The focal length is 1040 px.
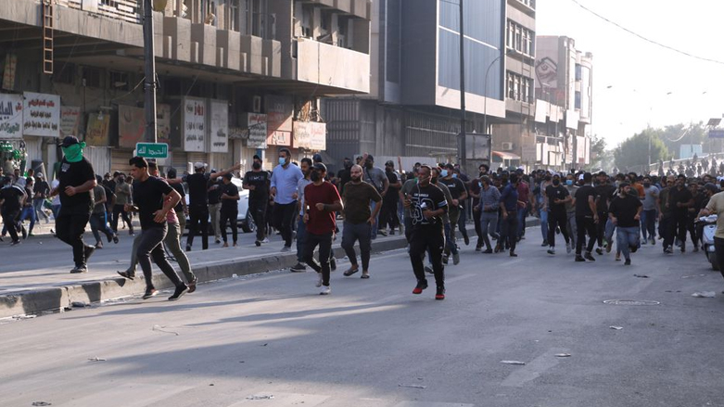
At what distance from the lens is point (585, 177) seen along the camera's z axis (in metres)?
20.6

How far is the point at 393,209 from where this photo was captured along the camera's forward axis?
25500mm

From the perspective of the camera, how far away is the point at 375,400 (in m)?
6.76

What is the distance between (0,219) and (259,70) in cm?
1239

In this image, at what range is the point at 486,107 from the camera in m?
70.9

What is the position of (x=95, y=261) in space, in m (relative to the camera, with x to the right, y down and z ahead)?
(-4.48, 0.98, 17.47)

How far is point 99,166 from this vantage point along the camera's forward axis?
115 ft

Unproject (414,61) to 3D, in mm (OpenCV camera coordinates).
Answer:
(3133, -8411, 61719)

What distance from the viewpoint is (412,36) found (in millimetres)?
62000

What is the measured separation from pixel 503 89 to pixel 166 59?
44.5 meters

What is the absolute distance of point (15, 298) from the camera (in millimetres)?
11305

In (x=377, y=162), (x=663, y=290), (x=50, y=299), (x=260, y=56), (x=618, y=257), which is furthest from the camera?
(x=377, y=162)

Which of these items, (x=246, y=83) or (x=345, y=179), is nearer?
(x=345, y=179)

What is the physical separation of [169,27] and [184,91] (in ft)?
18.6

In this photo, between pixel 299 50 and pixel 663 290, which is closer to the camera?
pixel 663 290

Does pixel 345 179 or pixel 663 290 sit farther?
pixel 345 179

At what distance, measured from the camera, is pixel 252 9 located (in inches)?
1628

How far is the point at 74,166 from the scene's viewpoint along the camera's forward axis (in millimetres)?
13492

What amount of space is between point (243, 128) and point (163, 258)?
102 feet

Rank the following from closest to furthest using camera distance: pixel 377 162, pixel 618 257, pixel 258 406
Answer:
pixel 258 406
pixel 618 257
pixel 377 162

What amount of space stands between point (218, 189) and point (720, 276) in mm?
9898

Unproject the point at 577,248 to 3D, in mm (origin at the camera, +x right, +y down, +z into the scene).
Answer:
(4154, 874, 20016)

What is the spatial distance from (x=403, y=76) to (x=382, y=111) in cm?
283
